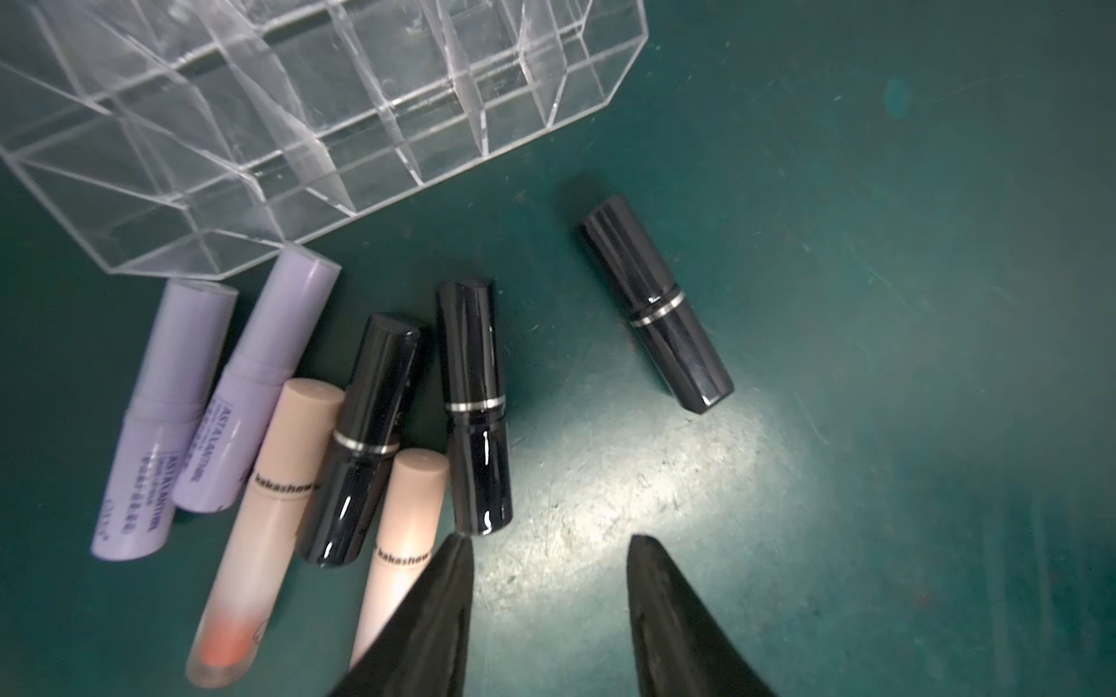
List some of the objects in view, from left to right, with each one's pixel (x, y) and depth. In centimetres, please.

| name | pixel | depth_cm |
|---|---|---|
| peach lip gloss tube | [163, 413] | 11.7 |
| peach lip gloss tube | [225, 444] | 11.9 |
| peach lip gloss tube | [257, 556] | 12.4 |
| black lipstick tube | [355, 470] | 12.3 |
| peach lip gloss tube | [407, 534] | 12.8 |
| black lipstick tube | [475, 397] | 12.6 |
| black lipstick tube | [657, 309] | 12.9 |

